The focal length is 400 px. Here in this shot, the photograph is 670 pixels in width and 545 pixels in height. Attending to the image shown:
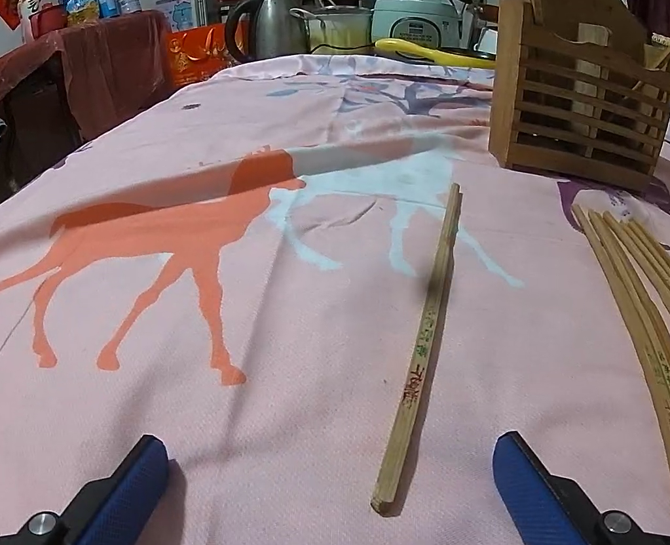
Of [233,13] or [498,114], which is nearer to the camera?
[498,114]

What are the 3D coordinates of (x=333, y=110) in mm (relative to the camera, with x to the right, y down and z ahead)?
(-1, -165, 387)

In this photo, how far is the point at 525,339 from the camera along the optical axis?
0.145 meters

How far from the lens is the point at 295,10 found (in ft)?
2.806

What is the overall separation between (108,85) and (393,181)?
172.7 cm

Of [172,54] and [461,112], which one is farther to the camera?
[172,54]

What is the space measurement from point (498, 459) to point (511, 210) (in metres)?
0.170

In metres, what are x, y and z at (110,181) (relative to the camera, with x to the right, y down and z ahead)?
(-0.173, -0.076, 0.274)

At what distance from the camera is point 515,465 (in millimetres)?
88

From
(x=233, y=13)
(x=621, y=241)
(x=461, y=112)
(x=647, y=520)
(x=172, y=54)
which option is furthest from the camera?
(x=172, y=54)

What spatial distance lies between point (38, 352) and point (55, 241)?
101 millimetres

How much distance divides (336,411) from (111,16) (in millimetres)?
2048

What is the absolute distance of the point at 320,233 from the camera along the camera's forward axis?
203 mm

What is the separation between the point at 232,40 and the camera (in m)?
0.893

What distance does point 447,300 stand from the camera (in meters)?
0.163

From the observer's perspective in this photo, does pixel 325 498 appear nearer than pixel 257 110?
Yes

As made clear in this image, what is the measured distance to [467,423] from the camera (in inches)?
4.55

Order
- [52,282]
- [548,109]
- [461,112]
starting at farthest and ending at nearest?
[461,112] → [548,109] → [52,282]

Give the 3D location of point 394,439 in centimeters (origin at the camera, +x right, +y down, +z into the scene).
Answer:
(1.8, 4.9, 11.1)

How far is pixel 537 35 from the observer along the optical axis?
0.221m

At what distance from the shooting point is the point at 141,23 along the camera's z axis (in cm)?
153.3

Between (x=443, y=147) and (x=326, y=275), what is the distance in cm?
18.7

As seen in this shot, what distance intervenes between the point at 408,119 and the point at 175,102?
12.65 inches
